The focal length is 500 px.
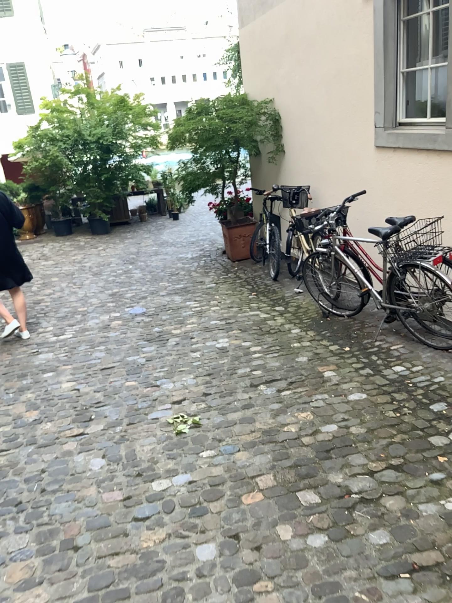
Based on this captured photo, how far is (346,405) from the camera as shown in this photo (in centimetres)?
305

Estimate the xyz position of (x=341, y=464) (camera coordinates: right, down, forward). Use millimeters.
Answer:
(573, 832, 2484)

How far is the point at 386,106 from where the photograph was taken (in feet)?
13.9

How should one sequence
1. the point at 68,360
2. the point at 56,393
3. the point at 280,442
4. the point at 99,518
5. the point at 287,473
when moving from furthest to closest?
the point at 68,360 → the point at 56,393 → the point at 280,442 → the point at 287,473 → the point at 99,518

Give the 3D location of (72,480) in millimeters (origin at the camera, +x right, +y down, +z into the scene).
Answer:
(-771, 941, 2559)

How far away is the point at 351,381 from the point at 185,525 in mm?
1616

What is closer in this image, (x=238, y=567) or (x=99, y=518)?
(x=238, y=567)

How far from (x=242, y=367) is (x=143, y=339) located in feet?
3.88

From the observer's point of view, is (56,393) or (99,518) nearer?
(99,518)

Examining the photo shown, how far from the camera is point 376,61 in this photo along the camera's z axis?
427cm

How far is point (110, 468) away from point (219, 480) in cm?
60

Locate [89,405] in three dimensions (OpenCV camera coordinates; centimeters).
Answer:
(-90, 73, 337)

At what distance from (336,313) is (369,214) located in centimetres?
103

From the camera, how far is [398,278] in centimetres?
382

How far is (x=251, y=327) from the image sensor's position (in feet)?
15.1

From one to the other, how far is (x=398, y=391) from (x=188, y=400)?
134 cm

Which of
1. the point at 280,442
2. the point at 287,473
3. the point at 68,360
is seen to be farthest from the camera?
the point at 68,360

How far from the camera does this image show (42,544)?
2131 mm

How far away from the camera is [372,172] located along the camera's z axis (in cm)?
471

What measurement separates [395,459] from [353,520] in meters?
0.50

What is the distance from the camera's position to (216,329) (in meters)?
4.64

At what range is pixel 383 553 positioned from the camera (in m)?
1.91

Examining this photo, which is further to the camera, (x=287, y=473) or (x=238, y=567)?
(x=287, y=473)
